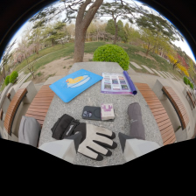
How far do you reckon the stone table at pixel (79,102) is from the tissues at pixel (107,112)?

That's roughly 0.169 meters.

Say how far the dark flat pouch at pixel (91,113) is from the printed booklet at pixel (116,83).

Around 0.308 meters, point to point.

Does the tissues at pixel (107,112) lie beyond 0.8 meters of the camera? True or false?

False.

If I'm looking through this camera, how far away is the dark flat pouch at pixel (91,113)?

Roughly 0.349 meters from the viewpoint.

Calculate the distance from the grey cloth case at pixel (135,119) to the blue board at pixel (75,84).

roughly 0.406 meters

Along the viewing direction, how far away is the blue board at pixel (75,84)?

Its depth is about 0.482 meters.

How far away from the viewer does the printed booklet at pixel (116,83) sit?

Approximately 0.538 meters.

Is the spot at (112,81) farther from the camera than the glove at pixel (97,140)? True or false?

True.

